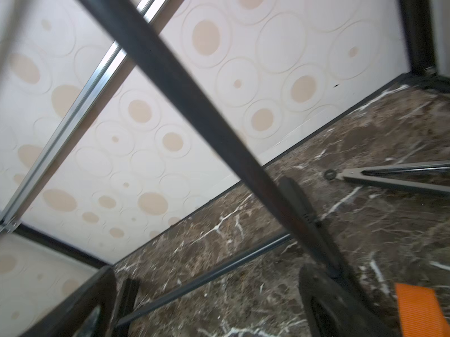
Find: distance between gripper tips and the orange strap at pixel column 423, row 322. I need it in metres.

Around 0.218 metres

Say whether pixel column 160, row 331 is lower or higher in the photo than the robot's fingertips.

Lower

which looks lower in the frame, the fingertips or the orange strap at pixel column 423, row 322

The orange strap at pixel column 423, row 322

